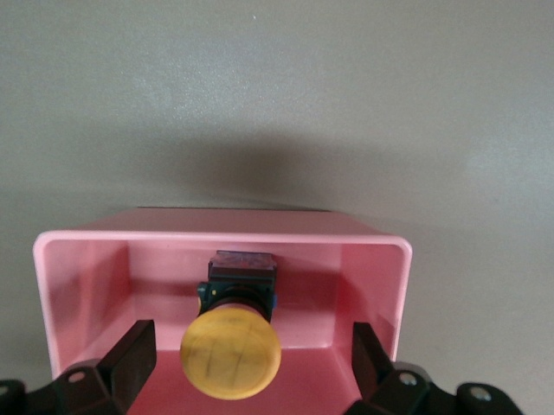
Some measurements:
To retreat from the pink bin located at (127, 267), should a gripper at the image's centre head right or left in the picture? Return JSON.

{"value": "right"}

Would panning the wrist camera slightly left bring the pink bin located at (127, 267) nearer the image centre? Return JSON.

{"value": "yes"}

